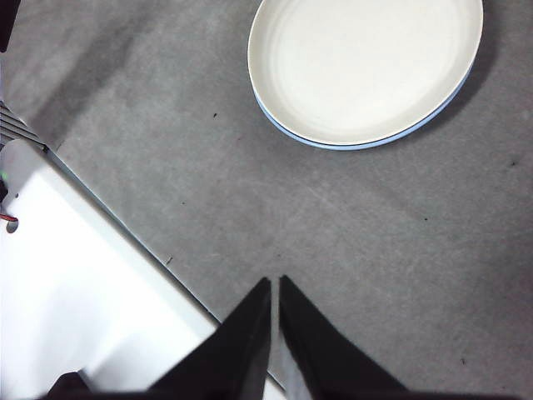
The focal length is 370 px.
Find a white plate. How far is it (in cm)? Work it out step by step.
Pixel: (366, 67)
Opposite edges: (249, 75), (468, 75)
Size in the image = 468 − 249 = 219 px
Physical size ≈ 19.0 cm
Distance from the camera = focal length × physical size ÷ size in the image = 370 × 19.0 ÷ 219 = 32.1 cm
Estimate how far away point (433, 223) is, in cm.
30.2
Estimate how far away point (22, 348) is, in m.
0.405
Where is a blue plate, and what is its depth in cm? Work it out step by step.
Pixel: (379, 142)
Opposite edges: (249, 75), (468, 75)
Size in the image = 468 − 249 = 219 px
Physical size ≈ 19.0 cm
Distance from the camera = focal length × physical size ÷ size in the image = 370 × 19.0 ÷ 219 = 32.1 cm
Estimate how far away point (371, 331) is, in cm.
29.8
